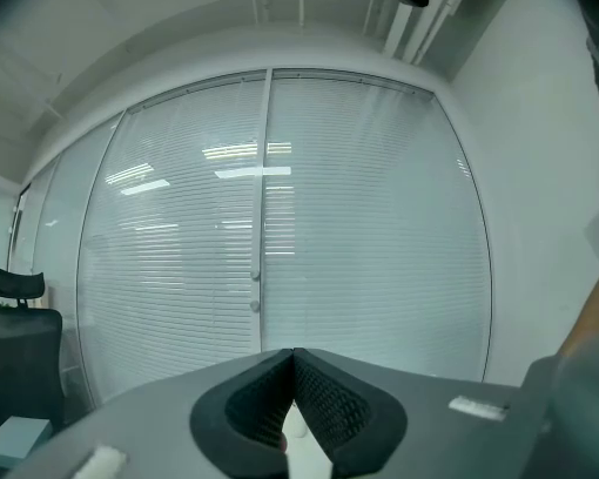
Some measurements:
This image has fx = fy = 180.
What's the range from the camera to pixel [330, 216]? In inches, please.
25.8 in
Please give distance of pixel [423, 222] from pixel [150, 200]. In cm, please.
118.5 cm
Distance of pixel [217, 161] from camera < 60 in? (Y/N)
Y
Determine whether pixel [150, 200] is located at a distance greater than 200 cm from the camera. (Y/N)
N
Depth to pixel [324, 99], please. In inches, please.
31.9 in
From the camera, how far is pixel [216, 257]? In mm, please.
603 mm
